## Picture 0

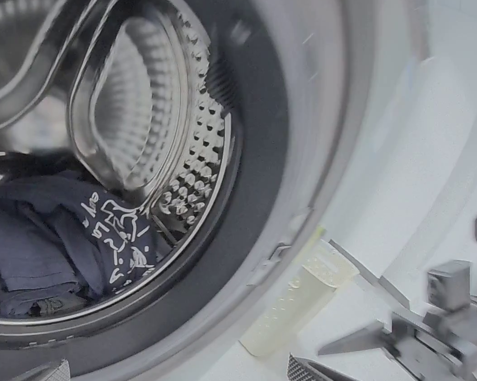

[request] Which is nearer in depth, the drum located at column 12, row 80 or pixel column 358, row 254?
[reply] The drum located at column 12, row 80.
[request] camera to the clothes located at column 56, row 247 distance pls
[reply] 217 mm.
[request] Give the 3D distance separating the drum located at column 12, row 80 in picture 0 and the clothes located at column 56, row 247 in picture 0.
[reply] 221 mm.
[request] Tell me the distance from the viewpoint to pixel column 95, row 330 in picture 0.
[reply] 180 mm.
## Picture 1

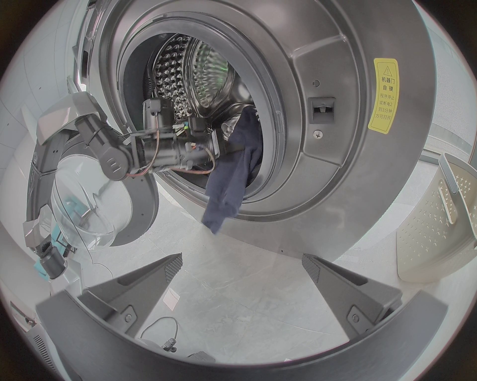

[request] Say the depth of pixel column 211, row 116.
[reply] 461 mm.
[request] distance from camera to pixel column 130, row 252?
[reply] 693 mm.
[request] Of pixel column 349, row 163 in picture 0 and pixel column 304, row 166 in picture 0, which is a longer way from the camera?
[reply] Pixel column 349, row 163 in picture 0.
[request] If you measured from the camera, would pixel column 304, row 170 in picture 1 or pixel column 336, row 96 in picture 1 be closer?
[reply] Pixel column 336, row 96 in picture 1.
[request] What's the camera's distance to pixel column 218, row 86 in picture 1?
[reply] 346 mm.
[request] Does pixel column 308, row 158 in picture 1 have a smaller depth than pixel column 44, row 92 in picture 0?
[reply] Yes.
